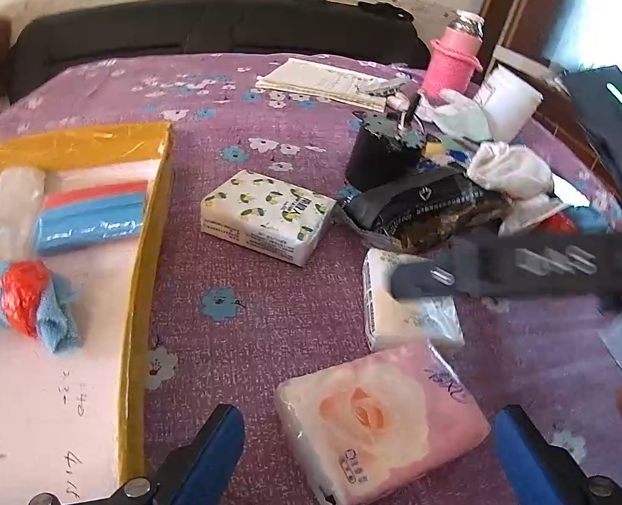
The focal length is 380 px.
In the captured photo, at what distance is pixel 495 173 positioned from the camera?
0.261 metres

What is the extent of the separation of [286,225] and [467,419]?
0.467 ft

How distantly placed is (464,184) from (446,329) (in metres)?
0.127

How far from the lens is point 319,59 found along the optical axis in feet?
2.187

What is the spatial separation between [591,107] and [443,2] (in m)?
1.979

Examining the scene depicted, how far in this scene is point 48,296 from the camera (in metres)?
0.146

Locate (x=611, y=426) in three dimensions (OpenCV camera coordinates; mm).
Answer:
(185, 103, 158)

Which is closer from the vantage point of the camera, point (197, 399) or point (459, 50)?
point (197, 399)

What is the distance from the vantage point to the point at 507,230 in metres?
0.279

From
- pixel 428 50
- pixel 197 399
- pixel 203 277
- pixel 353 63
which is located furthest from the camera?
pixel 428 50

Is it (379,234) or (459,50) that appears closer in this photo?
(379,234)

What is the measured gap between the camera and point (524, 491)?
0.221 ft

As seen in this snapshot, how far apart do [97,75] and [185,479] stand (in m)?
0.683

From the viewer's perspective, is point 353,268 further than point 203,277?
Yes

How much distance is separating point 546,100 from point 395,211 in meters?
1.233

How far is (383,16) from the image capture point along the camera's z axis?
1.459m

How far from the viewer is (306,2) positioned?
54.66 inches

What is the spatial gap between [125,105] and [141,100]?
0.022 m

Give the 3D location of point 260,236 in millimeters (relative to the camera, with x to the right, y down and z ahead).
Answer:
(-30, -10, 219)

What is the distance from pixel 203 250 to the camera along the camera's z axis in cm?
22.6

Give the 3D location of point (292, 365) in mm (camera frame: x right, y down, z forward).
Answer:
(-10, 53, 173)

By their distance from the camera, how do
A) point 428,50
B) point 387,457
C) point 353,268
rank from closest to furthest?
point 387,457
point 353,268
point 428,50

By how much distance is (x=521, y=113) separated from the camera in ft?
1.512
